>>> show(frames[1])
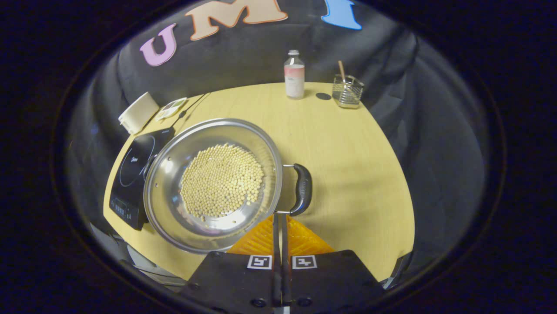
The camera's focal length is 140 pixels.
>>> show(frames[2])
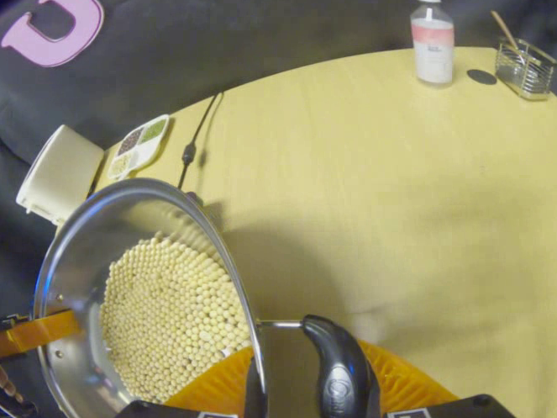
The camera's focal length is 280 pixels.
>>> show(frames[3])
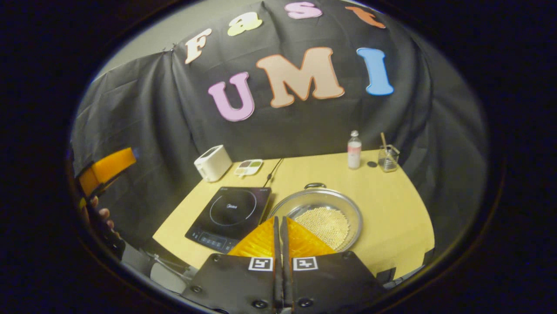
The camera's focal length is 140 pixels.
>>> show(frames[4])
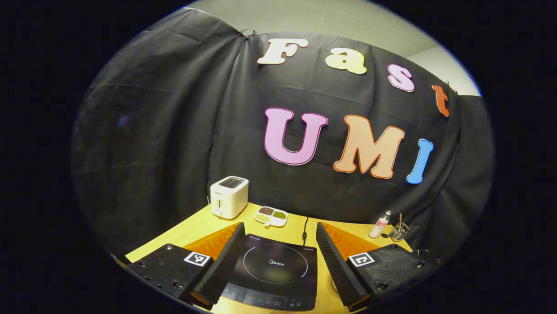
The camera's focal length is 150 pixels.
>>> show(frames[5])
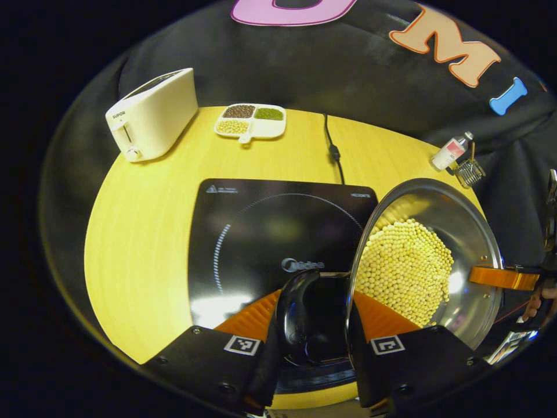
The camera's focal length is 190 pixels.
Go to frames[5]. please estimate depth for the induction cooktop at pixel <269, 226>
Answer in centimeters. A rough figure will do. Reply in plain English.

It's roughly 22 cm from the lens.

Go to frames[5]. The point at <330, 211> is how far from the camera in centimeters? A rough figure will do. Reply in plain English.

Somewhere near 24 cm.

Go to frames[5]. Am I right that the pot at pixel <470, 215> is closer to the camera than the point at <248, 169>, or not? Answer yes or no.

yes

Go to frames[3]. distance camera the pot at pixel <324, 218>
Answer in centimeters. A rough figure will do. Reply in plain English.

I'd estimate 40 cm.

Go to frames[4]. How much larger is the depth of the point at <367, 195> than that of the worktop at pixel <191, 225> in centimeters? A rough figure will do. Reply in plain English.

It's 20 cm deeper.

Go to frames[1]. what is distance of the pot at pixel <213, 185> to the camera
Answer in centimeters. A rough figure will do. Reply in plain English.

I'd estimate 26 cm.

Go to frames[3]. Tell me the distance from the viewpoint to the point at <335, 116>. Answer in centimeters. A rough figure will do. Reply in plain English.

The depth is 63 cm.

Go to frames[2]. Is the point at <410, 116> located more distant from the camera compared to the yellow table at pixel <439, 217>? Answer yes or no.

yes

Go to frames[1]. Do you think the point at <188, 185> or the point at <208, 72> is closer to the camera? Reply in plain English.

The point at <188, 185>.

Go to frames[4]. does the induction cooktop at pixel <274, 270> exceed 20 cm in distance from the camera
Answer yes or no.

yes

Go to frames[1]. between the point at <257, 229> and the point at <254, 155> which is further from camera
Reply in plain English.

My answer is the point at <254, 155>.

